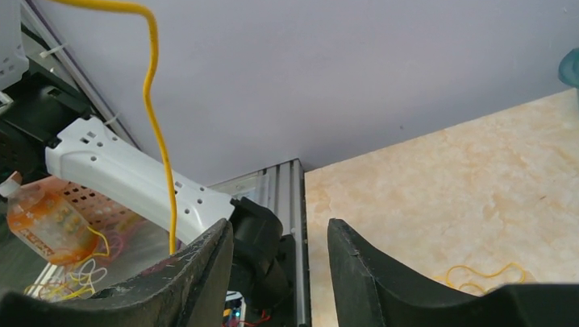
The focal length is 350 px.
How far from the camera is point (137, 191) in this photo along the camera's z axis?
362 millimetres

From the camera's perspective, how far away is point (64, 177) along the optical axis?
0.366 metres

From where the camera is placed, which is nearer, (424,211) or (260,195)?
(424,211)

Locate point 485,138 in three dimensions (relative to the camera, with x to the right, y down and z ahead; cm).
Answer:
(31.6, -3.9, 55.8)

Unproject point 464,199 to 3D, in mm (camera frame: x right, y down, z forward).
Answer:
(244, 50, 480)

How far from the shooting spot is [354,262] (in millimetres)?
95

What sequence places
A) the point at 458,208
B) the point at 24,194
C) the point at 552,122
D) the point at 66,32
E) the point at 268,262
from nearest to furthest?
the point at 268,262
the point at 458,208
the point at 552,122
the point at 66,32
the point at 24,194

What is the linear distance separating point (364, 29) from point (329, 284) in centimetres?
40.1

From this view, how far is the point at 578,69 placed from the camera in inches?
19.42

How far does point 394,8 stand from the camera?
0.553 m

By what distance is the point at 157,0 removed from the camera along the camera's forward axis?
547 millimetres

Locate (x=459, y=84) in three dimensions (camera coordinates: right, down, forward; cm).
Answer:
(30.1, -14.1, 62.0)

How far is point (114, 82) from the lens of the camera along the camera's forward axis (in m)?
0.623

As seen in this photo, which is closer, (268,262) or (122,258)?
(268,262)

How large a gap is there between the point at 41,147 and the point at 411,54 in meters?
0.542

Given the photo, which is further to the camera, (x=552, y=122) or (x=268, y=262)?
(x=552, y=122)

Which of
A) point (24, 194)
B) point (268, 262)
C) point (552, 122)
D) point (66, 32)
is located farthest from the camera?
point (24, 194)

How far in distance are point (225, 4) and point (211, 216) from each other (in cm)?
35.3

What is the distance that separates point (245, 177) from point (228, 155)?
0.060 m

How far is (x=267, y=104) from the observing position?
64.8 cm

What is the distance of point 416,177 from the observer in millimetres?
549

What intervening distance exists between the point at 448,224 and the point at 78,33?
0.640m

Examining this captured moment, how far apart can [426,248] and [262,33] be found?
0.413 metres
